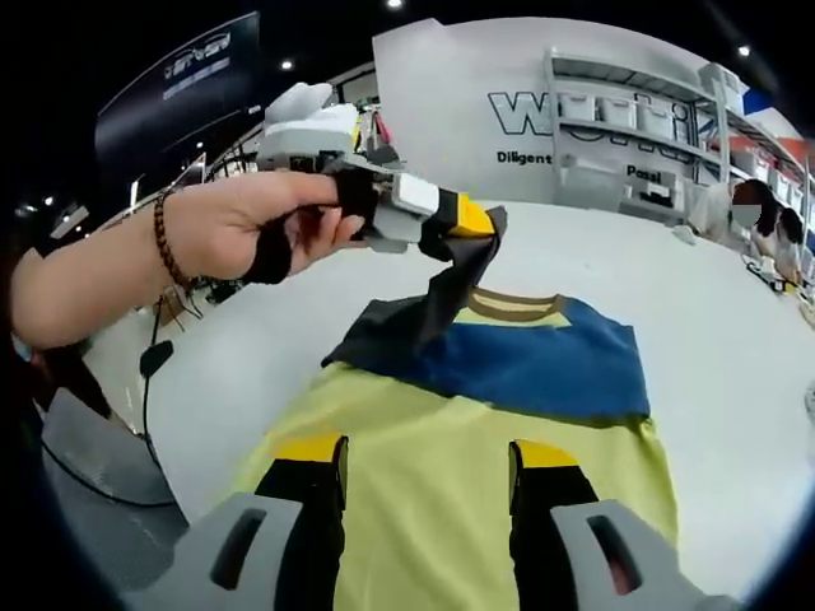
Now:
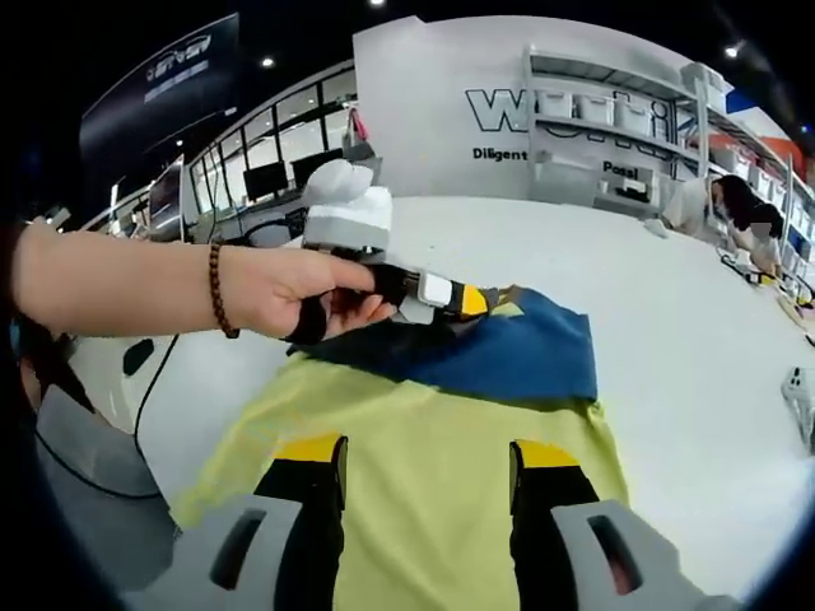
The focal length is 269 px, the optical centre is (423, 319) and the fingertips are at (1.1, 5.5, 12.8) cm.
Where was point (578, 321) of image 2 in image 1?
[624, 332]
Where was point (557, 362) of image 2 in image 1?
[609, 376]
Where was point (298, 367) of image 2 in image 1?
[336, 379]
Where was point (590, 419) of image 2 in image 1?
[643, 435]
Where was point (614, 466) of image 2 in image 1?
[665, 483]
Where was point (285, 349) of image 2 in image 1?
[320, 358]
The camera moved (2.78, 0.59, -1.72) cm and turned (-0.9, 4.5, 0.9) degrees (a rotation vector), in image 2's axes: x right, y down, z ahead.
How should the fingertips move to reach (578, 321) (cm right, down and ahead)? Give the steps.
Match in image 1: (624, 332)
Lens distortion: too large to triangulate
Depth by eye ~ 28.9 cm
Right of the camera ~ 18.9 cm
Down from the camera ~ 0.3 cm
From the fingertips = (right, down, depth) - fingertips = (18.9, 0.3, 28.9) - (1.1, 5.5, 12.8) = (17.8, -5.2, 16.1) cm
Would closing now pinch that exact spot? no
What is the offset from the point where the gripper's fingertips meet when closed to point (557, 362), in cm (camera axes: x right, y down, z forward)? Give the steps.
Match in image 1: (609, 376)
Lens distortion: too large to triangulate
Depth by eye ~ 24.0 cm
Right of the camera ~ 13.2 cm
Down from the camera ~ 4.3 cm
From the fingertips = (right, down, depth) - fingertips = (13.2, 4.3, 24.0) - (1.1, 5.5, 12.8) = (12.1, -1.2, 11.2) cm
Would closing now pinch that exact spot? no
